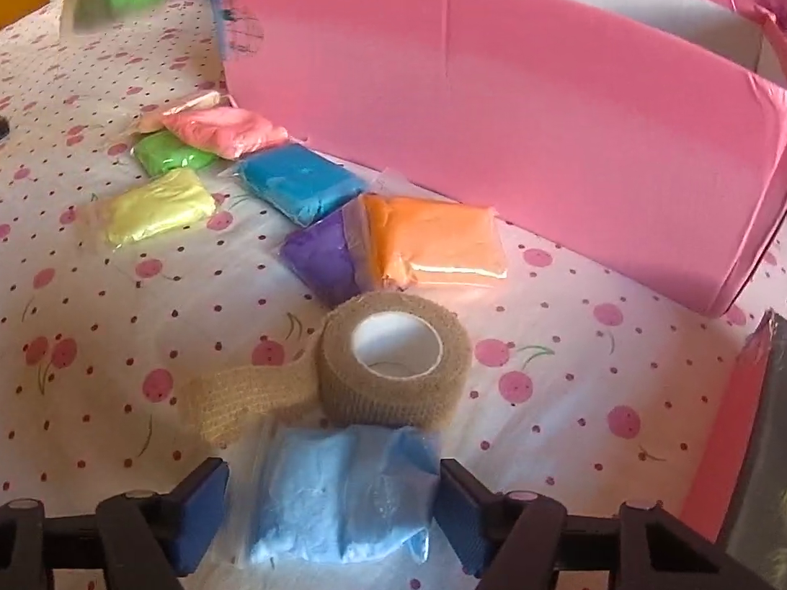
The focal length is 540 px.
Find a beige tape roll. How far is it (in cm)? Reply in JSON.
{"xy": [388, 359], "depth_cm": 17.1}
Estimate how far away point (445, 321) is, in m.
0.168
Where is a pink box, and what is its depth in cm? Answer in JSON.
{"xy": [628, 112], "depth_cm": 15.8}
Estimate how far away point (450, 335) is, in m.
0.165
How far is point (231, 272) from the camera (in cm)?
21.6
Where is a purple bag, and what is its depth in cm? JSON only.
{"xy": [316, 254], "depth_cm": 21.1}
